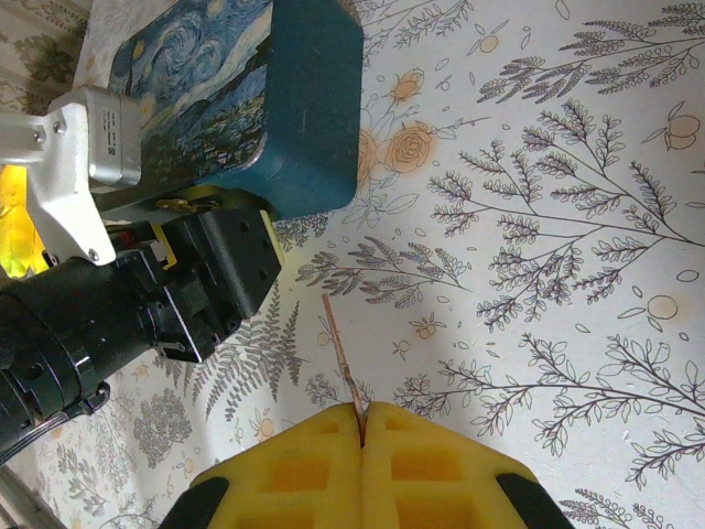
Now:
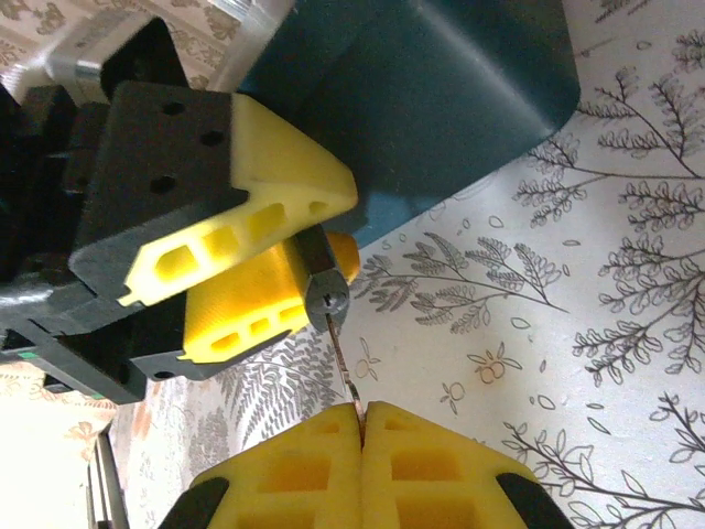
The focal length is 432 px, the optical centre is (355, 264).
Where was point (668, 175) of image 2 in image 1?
[522, 212]
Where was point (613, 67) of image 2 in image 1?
[489, 137]
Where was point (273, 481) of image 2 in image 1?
on the gripper
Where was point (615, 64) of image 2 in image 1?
[490, 135]
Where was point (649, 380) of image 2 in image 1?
[517, 326]
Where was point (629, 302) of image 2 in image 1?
[505, 284]
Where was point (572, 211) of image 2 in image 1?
[470, 228]
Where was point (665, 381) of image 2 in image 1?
[524, 326]
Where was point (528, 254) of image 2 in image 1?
[444, 254]
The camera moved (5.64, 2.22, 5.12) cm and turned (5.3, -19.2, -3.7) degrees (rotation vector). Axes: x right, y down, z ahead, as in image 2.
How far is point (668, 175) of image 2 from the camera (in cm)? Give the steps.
In image 1: (522, 212)
Lens distortion: small
With the camera's turn undone = (522, 212) rotated by (-5.3, 19.2, 3.7) degrees = (722, 264)
Disparity in y = 264 - 175 = 89 px
Pixels from centre = 264 - 264 = 0 px
Depth = (focal length * move down - pixels from centre * move ahead) / disparity = (432 * 2.22 - 0 * 5.12) / 89 = (959.04 - 0) / 89 = 959.04 / 89 = 10.8 cm
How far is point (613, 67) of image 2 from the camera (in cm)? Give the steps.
In image 1: (489, 137)
Lens distortion: small
With the camera's turn undone = (489, 137) rotated by (-5.3, 19.2, 3.7) degrees = (676, 176)
Disparity in y = 176 - 67 = 109 px
Pixels from centre = 176 - 264 = -88 px
Depth = (focal length * move down - pixels from centre * move ahead) / disparity = (432 * 2.22 - (-88) * 5.12) / 109 = (959.04 - (-450.56)) / 109 = 1409.6 / 109 = 12.9 cm
